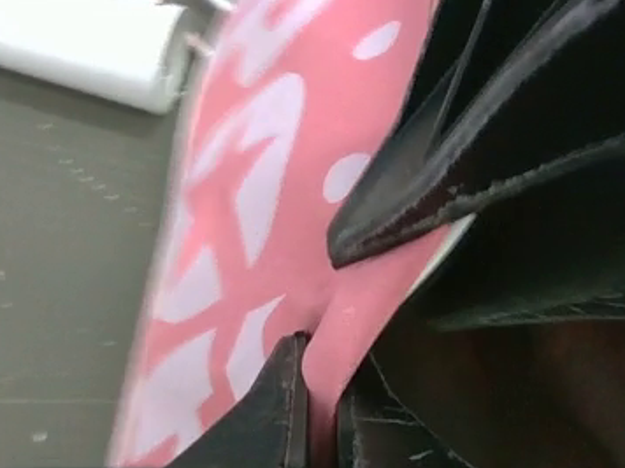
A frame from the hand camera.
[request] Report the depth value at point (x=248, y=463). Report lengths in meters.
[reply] 0.08m
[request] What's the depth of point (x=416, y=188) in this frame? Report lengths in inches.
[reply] 4in
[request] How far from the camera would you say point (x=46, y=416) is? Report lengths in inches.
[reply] 15in
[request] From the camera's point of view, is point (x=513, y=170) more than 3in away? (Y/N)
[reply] Y
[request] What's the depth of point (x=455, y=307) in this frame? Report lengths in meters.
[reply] 0.13m
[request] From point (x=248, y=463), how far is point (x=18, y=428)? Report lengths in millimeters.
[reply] 354mm
